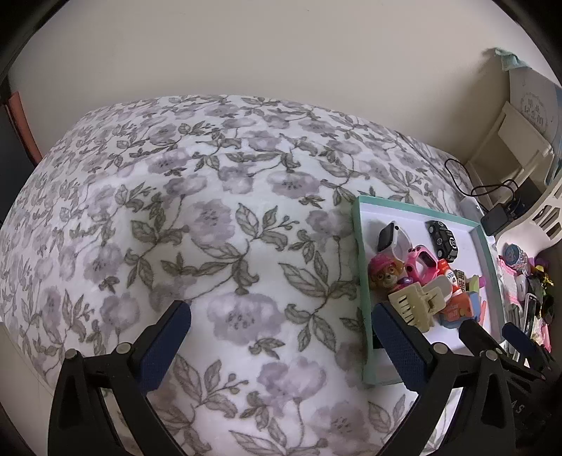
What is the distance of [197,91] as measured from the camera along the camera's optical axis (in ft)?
1.461

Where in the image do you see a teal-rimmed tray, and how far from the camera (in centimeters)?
(361, 280), 23.0 centimeters

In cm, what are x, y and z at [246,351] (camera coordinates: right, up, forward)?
(-3.4, -11.1, 19.5)

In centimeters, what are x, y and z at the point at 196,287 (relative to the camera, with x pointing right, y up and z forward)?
(-9.2, -5.1, 22.1)

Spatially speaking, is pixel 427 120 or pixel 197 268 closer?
pixel 197 268

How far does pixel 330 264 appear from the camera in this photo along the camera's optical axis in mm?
251

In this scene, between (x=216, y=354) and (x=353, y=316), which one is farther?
(x=353, y=316)

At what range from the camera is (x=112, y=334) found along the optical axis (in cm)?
17.7

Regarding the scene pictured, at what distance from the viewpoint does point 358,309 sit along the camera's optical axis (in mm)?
227

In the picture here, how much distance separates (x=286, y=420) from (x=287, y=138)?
420mm

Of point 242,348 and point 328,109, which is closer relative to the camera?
point 242,348

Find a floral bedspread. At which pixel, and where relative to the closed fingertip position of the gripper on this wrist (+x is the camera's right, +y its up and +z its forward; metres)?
(197, 224), offset (-0.105, 0.056, 0.129)

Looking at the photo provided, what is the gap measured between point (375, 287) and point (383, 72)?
19.54 inches

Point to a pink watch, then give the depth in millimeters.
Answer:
(423, 261), 252 millimeters

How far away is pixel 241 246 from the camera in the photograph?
252 millimetres

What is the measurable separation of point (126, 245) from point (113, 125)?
1.358ft

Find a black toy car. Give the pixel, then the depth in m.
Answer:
(443, 239), 0.263 m

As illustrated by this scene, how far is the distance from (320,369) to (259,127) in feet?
1.330

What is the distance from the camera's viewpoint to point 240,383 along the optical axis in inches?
6.96

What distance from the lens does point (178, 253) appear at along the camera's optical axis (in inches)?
9.36

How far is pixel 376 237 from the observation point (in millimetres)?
274

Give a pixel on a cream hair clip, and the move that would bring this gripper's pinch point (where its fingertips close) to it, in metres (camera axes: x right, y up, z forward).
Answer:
(417,303), offset (0.131, -0.025, 0.039)

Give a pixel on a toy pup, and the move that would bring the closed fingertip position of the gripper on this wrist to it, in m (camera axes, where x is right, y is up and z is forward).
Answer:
(384, 274), offset (0.114, -0.001, 0.084)
